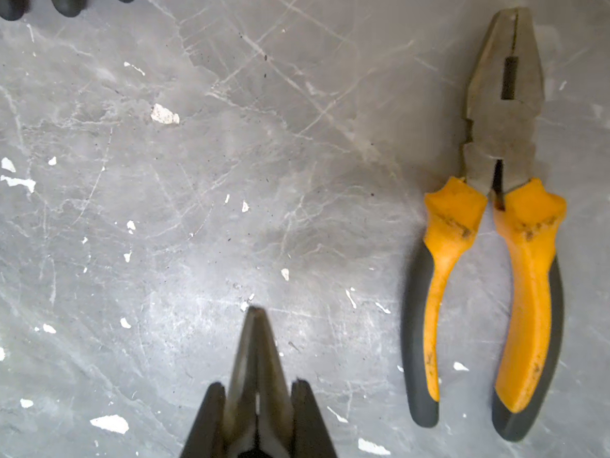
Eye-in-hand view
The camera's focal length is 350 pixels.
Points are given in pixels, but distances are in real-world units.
I want to know how far the spot at pixel (499,108) is from the spot at pixel (159,429). Round it. From the spot at pixel (499,108) to the spot at pixel (159,429) it is 23 cm.
Quick one: the spot at pixel (319,212) nearer the lens than the spot at pixel (500,119)? (Y/N) N.
Tell me how far into the scene the spot at pixel (164,447) sits, measured from the camera. Round it. In camera coordinates, the spot at pixel (164,447) has a depth of 21 cm.
Need depth of the spot at pixel (579,30) from the camera. Round it. The distance between the camera and the spot at pixel (579,30) comes out to 14 cm.
What's the z-distance of the spot at pixel (159,429) from the camera? Round it. The distance between the lens and the spot at pixel (159,429) is 21 cm.
what is distance between the spot at pixel (319,212) and the spot at pixel (579,30)
Round it. The straight-line distance between the spot at pixel (319,212) and the spot at pixel (579,30) is 12 cm.
For this image, determine the depth of the spot at pixel (243,5). Round it. The camera sees the spot at pixel (243,5) at a depth of 15 cm.
Give the depth of the spot at pixel (499,108) relative to the camera. Round it. Seen from the camera, the spot at pixel (499,108) lies at a depth of 14 cm.
